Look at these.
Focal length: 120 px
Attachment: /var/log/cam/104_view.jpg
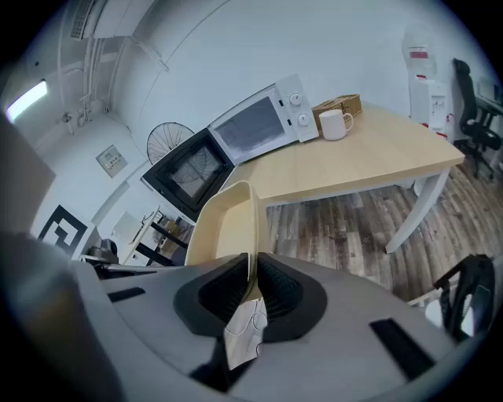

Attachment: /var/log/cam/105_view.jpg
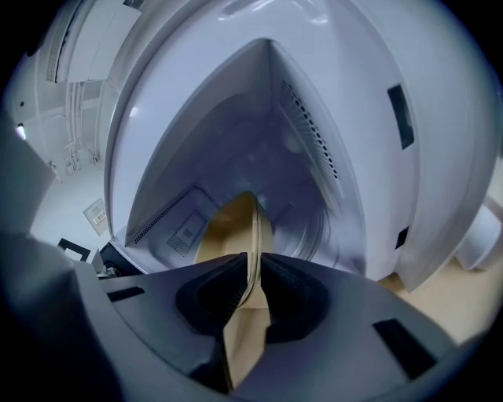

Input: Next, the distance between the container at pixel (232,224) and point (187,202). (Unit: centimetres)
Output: 16.9 cm.
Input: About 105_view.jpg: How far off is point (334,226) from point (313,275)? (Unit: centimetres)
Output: 10.5 cm.
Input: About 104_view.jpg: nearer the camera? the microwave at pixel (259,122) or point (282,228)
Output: The microwave at pixel (259,122).
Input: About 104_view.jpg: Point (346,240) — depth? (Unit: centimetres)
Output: 70.6 cm.
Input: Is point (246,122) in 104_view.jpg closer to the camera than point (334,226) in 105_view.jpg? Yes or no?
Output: No.
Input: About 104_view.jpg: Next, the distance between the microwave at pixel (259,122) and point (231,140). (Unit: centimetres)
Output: 15.5 cm.
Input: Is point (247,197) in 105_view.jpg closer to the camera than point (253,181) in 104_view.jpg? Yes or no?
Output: Yes.
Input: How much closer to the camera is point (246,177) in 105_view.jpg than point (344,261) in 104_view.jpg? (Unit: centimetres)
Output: 30.9 cm.
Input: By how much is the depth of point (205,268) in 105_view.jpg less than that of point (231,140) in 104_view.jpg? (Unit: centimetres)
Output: 43.4 cm.
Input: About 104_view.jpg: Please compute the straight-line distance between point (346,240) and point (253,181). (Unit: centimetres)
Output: 82.6 cm.
